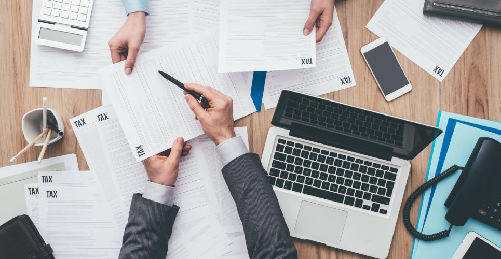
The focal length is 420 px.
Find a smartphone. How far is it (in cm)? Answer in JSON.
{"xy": [386, 69], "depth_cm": 92.7}
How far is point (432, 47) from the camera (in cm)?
93.0
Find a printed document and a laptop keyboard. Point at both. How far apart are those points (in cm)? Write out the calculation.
Printed document: pixel (165, 99), depth ≈ 88.7 cm
Laptop keyboard: pixel (332, 175), depth ≈ 89.0 cm
Difference across the image ≈ 39.1 cm
Depth difference = 89.0 - 88.7 = 0.3 cm
Total distance = sqrt(difference across the image^2 + depth difference^2) = sqrt(39.1^2 + 0.3^2) = 39.1 cm
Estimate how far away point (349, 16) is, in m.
0.930
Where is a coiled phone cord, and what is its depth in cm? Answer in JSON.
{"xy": [414, 199], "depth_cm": 90.6}
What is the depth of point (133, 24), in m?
0.892
